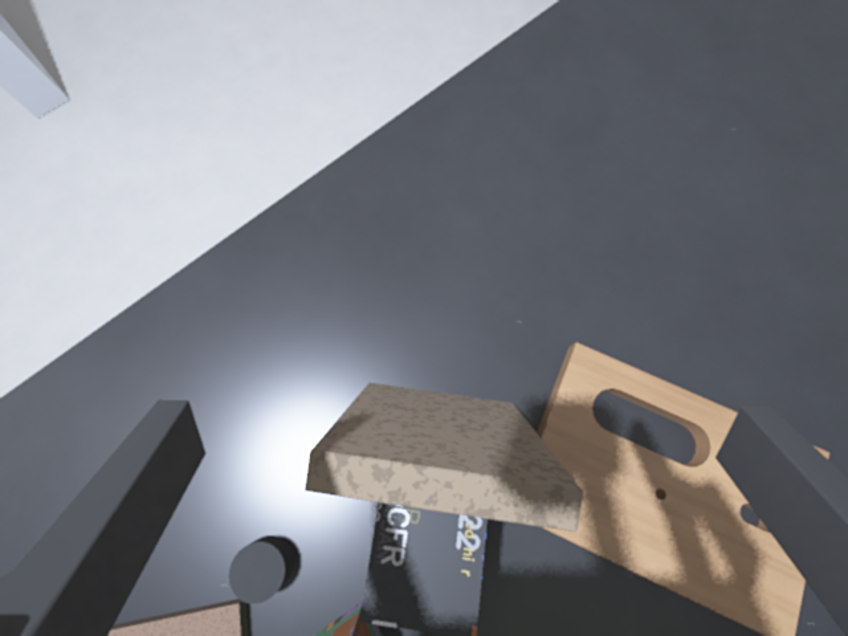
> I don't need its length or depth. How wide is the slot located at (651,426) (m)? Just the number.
0.023
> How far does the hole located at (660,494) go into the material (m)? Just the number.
0.010
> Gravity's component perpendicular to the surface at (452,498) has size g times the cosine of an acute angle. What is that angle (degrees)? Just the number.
18
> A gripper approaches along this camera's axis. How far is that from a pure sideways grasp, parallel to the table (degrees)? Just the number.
74
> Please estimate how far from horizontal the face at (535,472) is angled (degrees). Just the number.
72
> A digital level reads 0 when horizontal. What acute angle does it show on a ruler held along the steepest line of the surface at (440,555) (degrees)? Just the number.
0
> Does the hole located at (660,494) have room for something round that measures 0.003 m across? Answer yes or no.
yes
